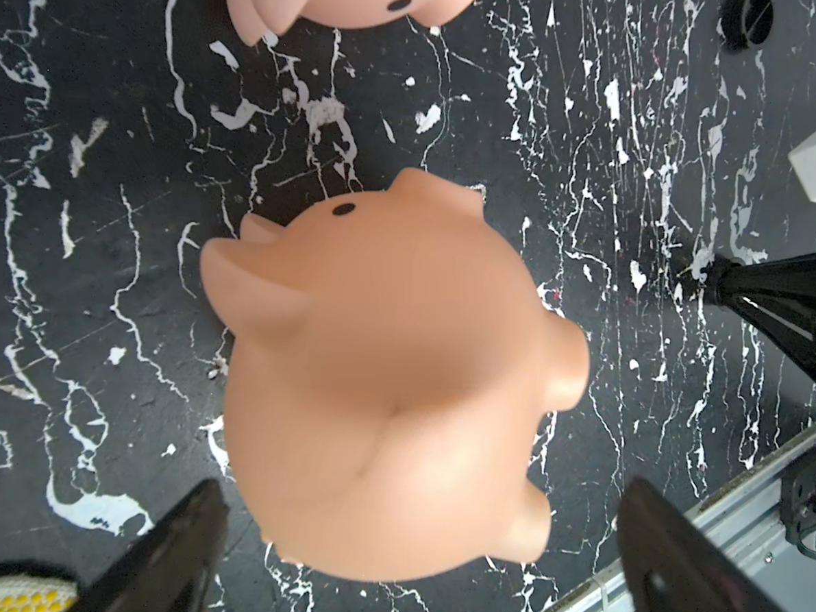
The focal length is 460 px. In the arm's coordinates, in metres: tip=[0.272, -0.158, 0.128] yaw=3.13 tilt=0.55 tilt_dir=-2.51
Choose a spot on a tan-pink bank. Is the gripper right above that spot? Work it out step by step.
Tan-pink bank: at (407, 360)
Spot straight below the gripper: (398, 464)
Gap right in the picture ≈ 0.005 m
Gap up in the picture ≈ 0.021 m
Picture right, in the arm's axes = (cos(yaw), sin(yaw)) = (cos(3.13), sin(3.13)) = (-1.000, 0.012)
Picture up, in the arm's axes = (-sin(yaw), cos(yaw)) = (-0.012, -1.000)
Move = gap right * picture right + gap up * picture up = 0.005 * (-1.000, 0.012) + 0.021 * (-0.012, -1.000) = (-0.005, -0.021) m
New position = tip + move = (0.272, -0.158) + (-0.005, -0.021) = (0.267, -0.179) m
Distance to move = sqrt((-0.005)^2 + (-0.021)^2) = 0.022 m
Lined up (within 0.02 m)? 0.022 >= 0.02, so no
